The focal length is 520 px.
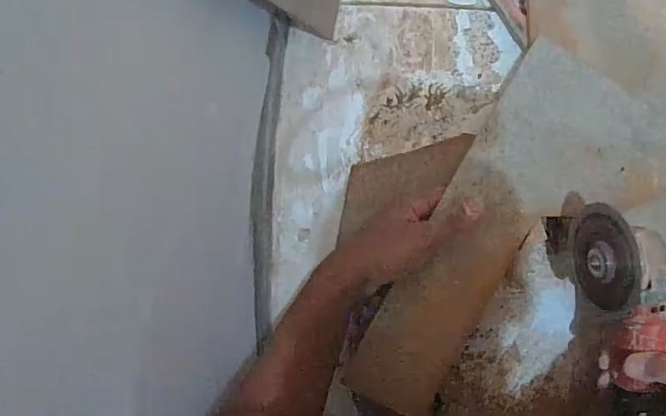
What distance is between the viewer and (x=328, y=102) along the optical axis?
0.565 meters

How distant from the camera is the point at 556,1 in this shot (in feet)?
1.504

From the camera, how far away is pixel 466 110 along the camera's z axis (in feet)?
1.731

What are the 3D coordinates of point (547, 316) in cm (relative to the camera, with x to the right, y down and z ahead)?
(23.2, 12.3, 52.6)

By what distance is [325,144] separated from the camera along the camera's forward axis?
1.865ft

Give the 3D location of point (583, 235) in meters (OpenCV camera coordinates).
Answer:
(0.205, 0.024, 0.390)

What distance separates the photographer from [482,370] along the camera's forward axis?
54.7cm

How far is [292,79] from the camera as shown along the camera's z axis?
22.51 inches

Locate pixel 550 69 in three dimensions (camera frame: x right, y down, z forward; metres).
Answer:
(0.206, -0.137, 0.455)

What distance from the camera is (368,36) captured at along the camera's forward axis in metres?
0.550

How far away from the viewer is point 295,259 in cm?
59.8

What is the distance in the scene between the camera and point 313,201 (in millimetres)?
584
